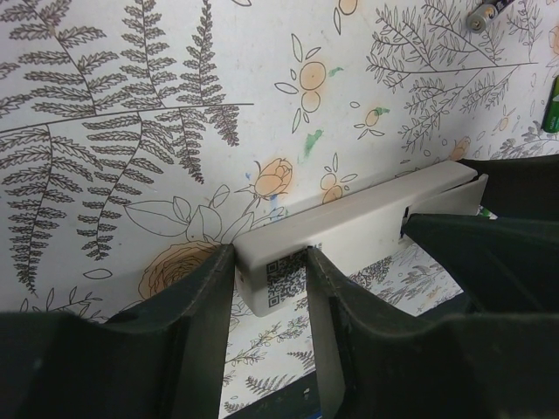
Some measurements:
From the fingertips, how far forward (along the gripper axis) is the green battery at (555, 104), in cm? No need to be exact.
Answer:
14
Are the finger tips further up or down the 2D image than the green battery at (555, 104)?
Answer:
Down.
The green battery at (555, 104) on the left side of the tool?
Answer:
No.
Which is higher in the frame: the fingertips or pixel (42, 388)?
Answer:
The fingertips.
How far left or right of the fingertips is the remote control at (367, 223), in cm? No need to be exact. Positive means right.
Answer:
5
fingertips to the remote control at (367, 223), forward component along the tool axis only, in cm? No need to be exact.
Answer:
2
